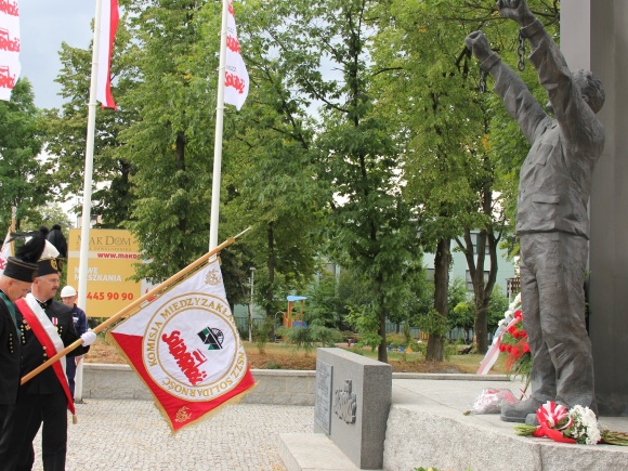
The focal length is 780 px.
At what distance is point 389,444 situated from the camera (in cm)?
761

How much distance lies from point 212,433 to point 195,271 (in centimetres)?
480

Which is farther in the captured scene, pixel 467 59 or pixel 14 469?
pixel 467 59

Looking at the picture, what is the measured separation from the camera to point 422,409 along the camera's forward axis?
7.01 metres

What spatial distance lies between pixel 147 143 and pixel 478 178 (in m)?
9.61

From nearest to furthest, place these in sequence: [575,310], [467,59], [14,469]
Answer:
[575,310]
[14,469]
[467,59]

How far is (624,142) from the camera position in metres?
7.44

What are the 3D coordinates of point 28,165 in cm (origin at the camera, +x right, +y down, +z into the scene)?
(-1369, -337, 3700)

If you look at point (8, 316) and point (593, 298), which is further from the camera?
point (593, 298)

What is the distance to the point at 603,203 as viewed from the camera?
7326 millimetres

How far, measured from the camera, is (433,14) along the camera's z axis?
15.8m

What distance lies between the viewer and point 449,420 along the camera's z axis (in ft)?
20.8

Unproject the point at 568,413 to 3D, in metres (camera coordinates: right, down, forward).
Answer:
(1.74, 1.21, 5.38)

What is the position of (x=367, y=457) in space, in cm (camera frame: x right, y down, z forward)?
(53, 218, 772)

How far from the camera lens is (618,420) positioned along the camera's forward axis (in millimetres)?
6844

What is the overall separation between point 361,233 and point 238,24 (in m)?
5.48

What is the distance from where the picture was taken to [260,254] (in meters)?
30.4

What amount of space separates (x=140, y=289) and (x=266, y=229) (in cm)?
530

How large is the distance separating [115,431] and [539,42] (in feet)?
27.8

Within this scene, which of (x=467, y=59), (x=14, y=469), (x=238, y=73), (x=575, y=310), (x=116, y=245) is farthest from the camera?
(x=116, y=245)

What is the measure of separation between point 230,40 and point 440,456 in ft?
34.1

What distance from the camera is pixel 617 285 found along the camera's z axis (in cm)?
723
